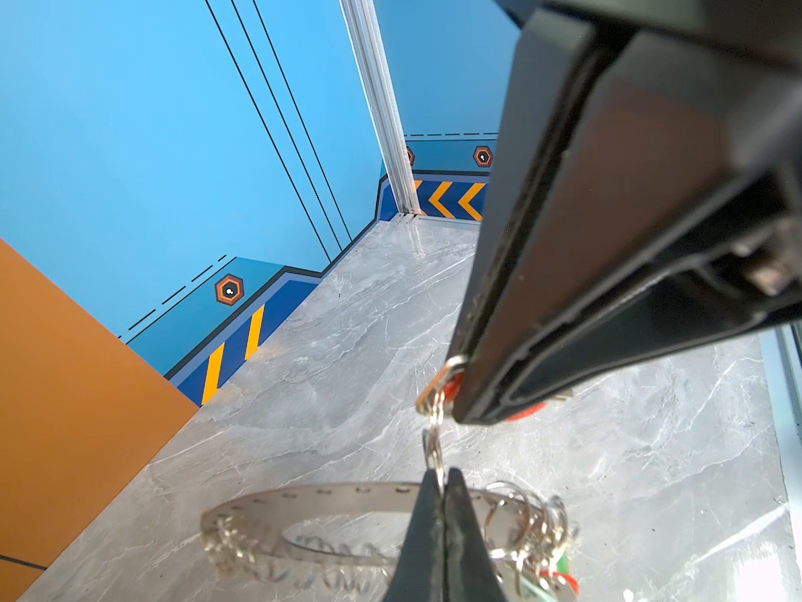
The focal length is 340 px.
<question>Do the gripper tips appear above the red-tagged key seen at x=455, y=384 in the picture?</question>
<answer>No.</answer>
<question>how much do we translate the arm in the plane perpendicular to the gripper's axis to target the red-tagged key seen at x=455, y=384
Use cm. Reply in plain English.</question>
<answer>Needs 0.4 centimetres to the right and 3.1 centimetres up to point at the red-tagged key seen at x=455, y=384.</answer>
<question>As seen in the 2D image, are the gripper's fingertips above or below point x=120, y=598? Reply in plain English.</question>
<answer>In the 2D image, the gripper's fingertips are above point x=120, y=598.</answer>
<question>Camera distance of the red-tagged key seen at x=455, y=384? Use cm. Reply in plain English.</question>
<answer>I'd say 8.5 centimetres.</answer>
